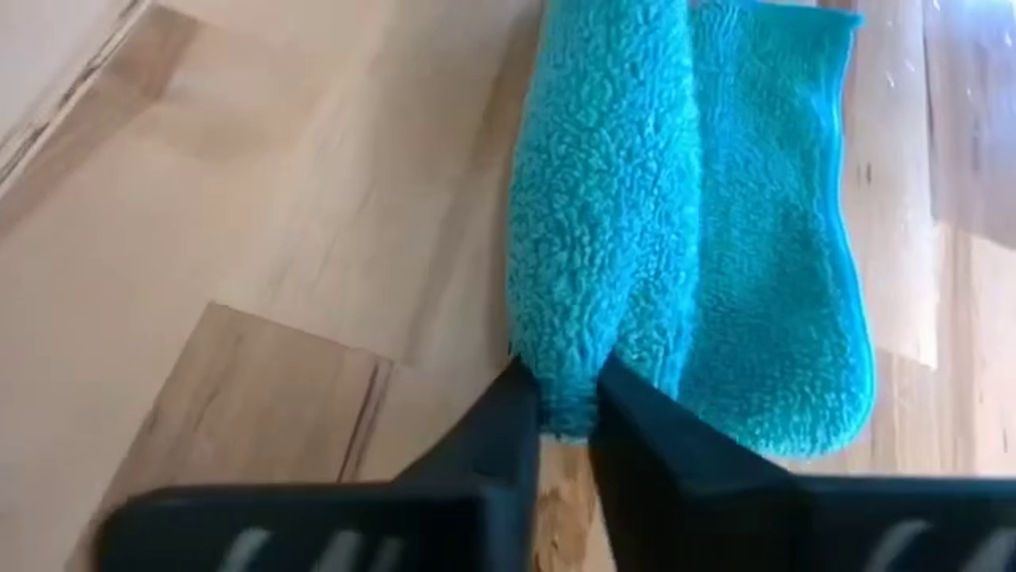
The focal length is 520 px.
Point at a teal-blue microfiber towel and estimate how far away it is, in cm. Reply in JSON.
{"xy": [608, 150], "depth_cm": 10.5}
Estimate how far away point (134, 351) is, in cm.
8.6
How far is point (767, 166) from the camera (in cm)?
12.2
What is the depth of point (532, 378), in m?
0.091
